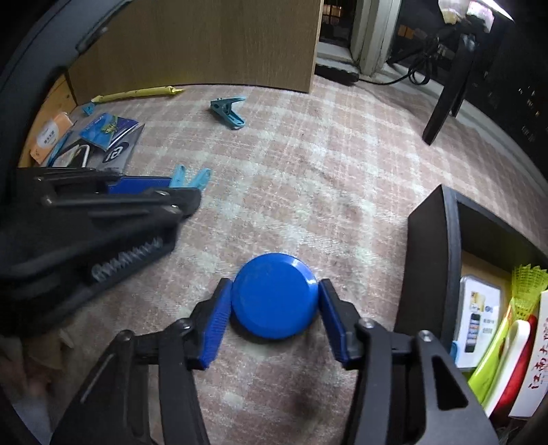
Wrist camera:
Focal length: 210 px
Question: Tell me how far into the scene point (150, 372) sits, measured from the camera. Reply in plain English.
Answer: The z-distance from the camera to point (150, 372) is 10.2 cm.

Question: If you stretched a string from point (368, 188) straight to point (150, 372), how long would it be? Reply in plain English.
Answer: The segment joining point (368, 188) and point (150, 372) has a length of 21.3 cm.

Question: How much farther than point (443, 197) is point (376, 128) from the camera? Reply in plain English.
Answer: In this image, point (376, 128) is behind point (443, 197) by roughly 8.4 cm.

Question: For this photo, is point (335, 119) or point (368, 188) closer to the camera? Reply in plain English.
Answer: Measured from the camera, the closer of point (335, 119) and point (368, 188) is point (368, 188).

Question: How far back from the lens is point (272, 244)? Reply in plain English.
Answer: The depth of point (272, 244) is 13.8 cm.

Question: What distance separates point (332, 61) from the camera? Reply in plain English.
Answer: The range from the camera to point (332, 61) is 24.5 cm.

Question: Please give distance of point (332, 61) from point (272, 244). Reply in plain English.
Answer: The estimated distance from point (272, 244) to point (332, 61) is 30.9 cm.

